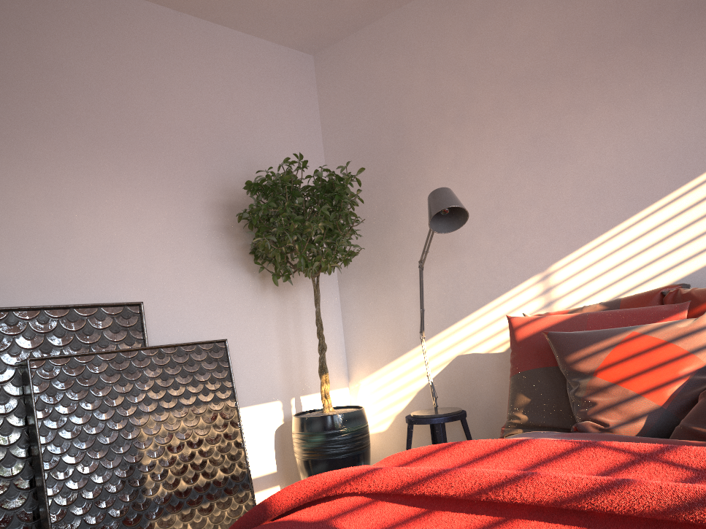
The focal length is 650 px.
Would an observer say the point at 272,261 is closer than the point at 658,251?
No

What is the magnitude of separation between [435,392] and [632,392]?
1.44 meters

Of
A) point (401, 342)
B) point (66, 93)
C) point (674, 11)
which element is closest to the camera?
point (674, 11)

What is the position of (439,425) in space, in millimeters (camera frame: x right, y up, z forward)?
(450, -838, 3330)

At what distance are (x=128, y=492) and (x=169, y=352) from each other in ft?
2.26

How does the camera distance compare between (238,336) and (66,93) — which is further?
(238,336)

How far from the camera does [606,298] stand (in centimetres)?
314

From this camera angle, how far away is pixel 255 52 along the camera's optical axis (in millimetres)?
4182

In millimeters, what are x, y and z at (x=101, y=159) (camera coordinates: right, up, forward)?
(-1267, 528, 3306)

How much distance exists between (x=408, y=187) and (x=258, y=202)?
0.91m

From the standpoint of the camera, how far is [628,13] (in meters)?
3.09

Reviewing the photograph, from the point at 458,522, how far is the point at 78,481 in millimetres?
2013

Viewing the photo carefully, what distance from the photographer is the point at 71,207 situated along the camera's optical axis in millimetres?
3152

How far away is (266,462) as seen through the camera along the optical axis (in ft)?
12.2

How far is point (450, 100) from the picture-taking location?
3780 millimetres

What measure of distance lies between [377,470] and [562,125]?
2.39m

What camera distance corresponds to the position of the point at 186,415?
10.4 feet

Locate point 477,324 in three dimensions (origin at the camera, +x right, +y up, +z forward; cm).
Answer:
(70, -34, 364)

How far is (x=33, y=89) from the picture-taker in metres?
3.12

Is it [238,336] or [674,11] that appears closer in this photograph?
[674,11]

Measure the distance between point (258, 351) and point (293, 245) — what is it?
0.74 meters

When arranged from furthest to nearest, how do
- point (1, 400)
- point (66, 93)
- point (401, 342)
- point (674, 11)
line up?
point (401, 342), point (66, 93), point (674, 11), point (1, 400)

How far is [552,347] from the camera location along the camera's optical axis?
8.35ft
